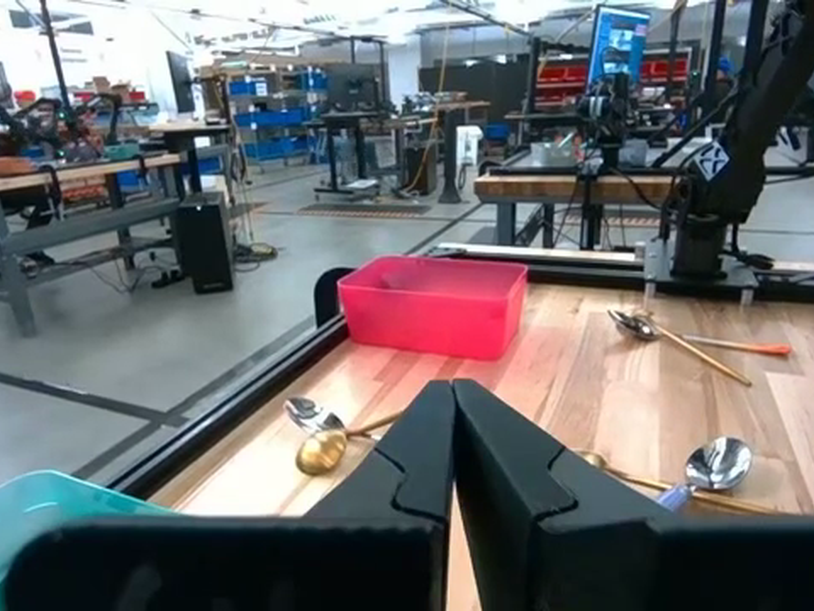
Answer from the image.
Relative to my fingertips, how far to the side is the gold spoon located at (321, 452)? 7.3 cm to the left.
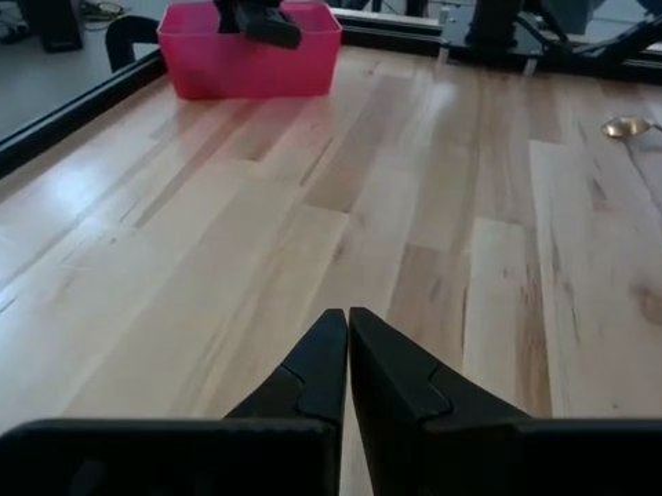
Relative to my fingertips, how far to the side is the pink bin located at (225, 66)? 9.7 cm to the left.
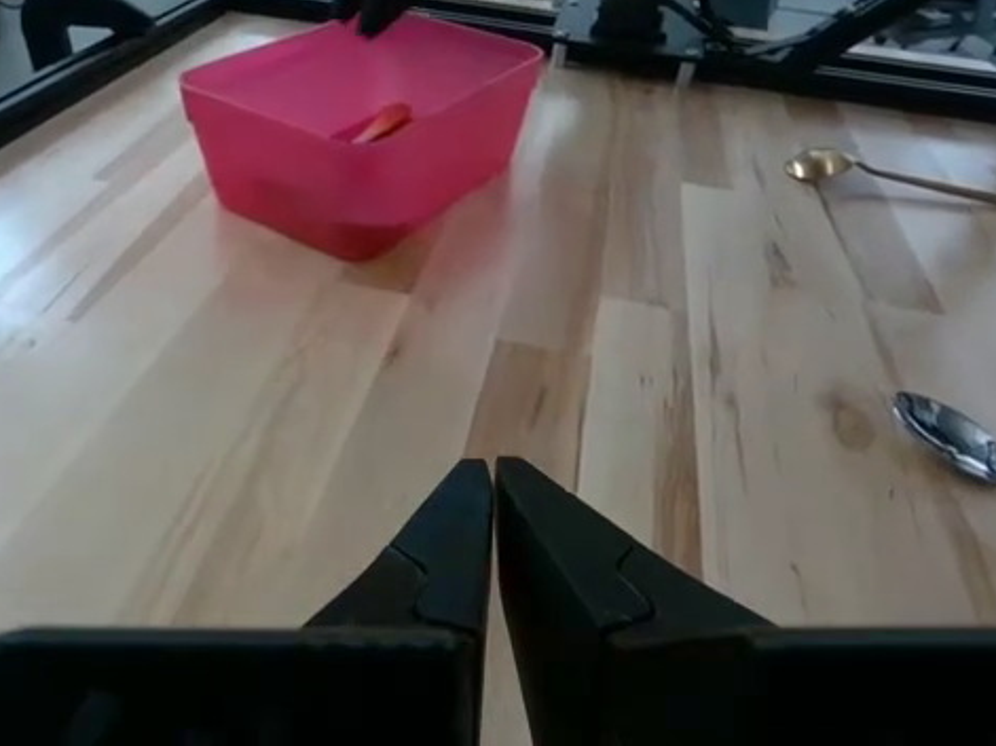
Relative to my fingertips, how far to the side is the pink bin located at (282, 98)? 10.0 cm to the left.
